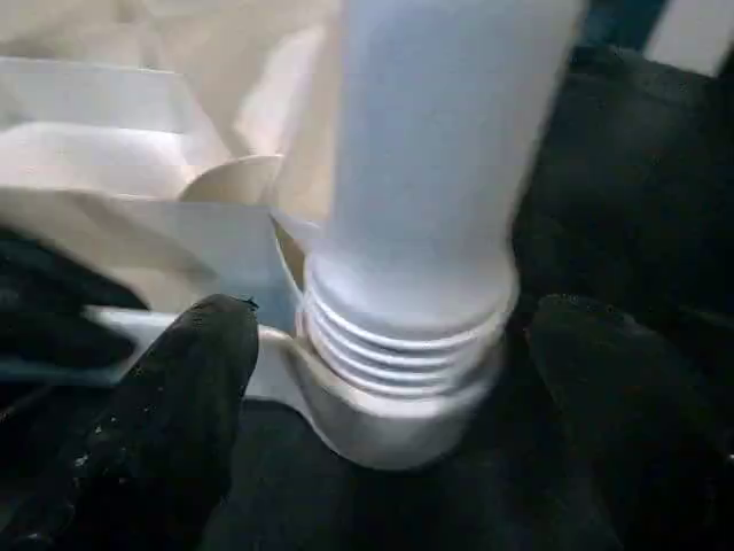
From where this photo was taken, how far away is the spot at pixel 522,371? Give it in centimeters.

17 centimeters

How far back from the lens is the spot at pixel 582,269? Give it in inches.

8 inches

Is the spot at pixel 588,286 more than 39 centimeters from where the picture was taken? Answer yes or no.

no

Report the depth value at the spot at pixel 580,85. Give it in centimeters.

42 centimeters

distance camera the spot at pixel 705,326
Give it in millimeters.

189 millimeters

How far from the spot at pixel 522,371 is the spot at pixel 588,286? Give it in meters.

0.07 meters

